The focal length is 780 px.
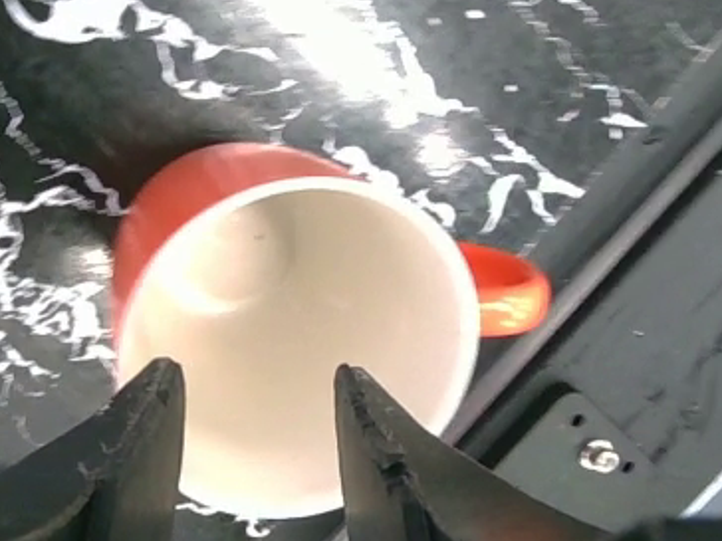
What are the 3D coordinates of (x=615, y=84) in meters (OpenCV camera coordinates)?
(0.093, -0.069, 0.298)

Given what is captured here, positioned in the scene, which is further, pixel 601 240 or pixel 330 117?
pixel 601 240

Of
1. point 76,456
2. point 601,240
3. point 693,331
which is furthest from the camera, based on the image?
point 693,331

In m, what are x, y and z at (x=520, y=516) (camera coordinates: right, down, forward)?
(0.016, 0.025, 0.080)

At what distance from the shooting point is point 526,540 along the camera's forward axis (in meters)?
0.070

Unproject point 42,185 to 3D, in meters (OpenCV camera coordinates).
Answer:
(-0.101, -0.027, 0.235)

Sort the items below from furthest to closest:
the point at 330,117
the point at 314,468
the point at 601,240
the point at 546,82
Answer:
the point at 601,240
the point at 546,82
the point at 330,117
the point at 314,468

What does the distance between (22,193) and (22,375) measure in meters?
0.063

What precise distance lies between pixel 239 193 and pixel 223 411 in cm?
8.0

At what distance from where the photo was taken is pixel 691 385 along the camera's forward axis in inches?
13.99

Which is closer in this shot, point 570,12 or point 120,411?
point 120,411

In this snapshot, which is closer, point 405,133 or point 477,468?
point 477,468

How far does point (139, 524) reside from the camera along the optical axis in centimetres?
9.6

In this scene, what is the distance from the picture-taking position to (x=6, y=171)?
0.755 feet

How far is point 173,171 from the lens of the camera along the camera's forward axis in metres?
0.209

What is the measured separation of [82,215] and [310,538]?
168 mm

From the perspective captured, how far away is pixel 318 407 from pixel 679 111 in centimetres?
19.7

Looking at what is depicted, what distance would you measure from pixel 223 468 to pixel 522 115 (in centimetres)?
17.3

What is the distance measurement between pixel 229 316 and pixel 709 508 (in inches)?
10.40

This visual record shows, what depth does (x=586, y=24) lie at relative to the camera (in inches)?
11.27

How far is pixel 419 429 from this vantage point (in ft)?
0.360

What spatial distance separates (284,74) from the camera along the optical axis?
0.253 metres

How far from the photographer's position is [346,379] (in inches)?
5.45
